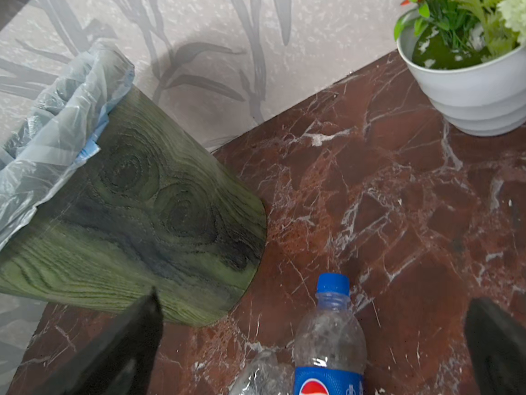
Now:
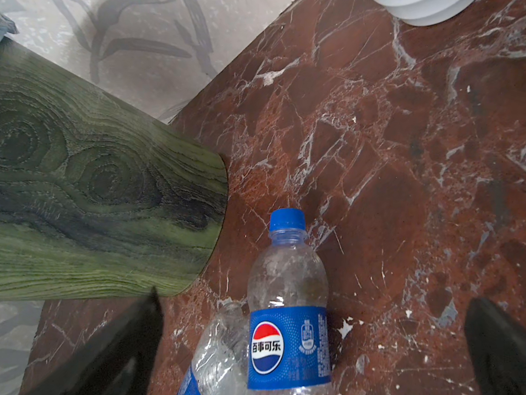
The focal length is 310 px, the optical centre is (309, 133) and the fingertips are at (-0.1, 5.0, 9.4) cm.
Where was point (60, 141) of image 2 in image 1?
[155, 175]
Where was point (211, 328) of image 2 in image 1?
[251, 372]
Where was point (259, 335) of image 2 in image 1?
[306, 390]
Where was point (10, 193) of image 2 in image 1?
[113, 215]
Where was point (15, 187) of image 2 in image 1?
[117, 211]
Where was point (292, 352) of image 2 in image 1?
out of view
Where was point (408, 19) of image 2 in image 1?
[460, 126]
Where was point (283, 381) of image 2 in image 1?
out of view
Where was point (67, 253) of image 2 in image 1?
[136, 274]
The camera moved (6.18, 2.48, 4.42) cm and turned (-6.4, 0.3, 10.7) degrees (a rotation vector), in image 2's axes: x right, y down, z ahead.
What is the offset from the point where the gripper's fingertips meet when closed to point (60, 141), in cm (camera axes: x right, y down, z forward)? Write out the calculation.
In image 1: (155, 175)
Lens distortion: small
Without the rotation = (155, 175) rotated by (6.4, -0.3, -10.7) degrees = (162, 168)
Disparity in x = 162 - 60 = 102 px
Pixels from centre = 162 - 309 = -147 px
Depth = (focal length * move right - pixels from centre * move ahead) / disparity = (310 * 6.18 - (-147) * 4.42) / 102 = (1915.8 - (-649.74)) / 102 = 2565.54 / 102 = 25.2 cm
Right of the camera = (x - centre x) * depth / focal length = (60 - 309) * 25.2 / 310 = -20.2 cm
Down from the camera = (y - centre y) * depth / focal length = (141 - 133) * 25.2 / 310 = 0.7 cm
Offset = (right, down, depth) - fingertips = (-20.2, 0.7, 25.2) - (-0.1, 5.0, 9.4) = (-20.1, -4.3, 15.8) cm
Would the fingertips close on that exact spot? no
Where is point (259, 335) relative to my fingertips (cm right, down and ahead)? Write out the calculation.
In image 1: (306, 390)
Lens distortion: small
Without the rotation = (306, 390) rotated by (6.4, -0.3, -10.7) degrees = (346, 333)
Disparity in x = 346 - 259 = 87 px
Pixels from centre = 346 - 309 = 37 px
Depth = (focal length * move right - pixels from centre * move ahead) / disparity = (310 * 6.18 - 37 * 4.42) / 87 = (1915.8 - 163.54) / 87 = 1752.26 / 87 = 20.1 cm
Right of the camera ≈ -3.2 cm
Down from the camera ≈ 12.2 cm
Offset = (right, down, depth) - fingertips = (-3.2, 12.2, 20.1) - (-0.1, 5.0, 9.4) = (-3.1, 7.2, 10.7) cm
Would the fingertips close on that exact spot? no
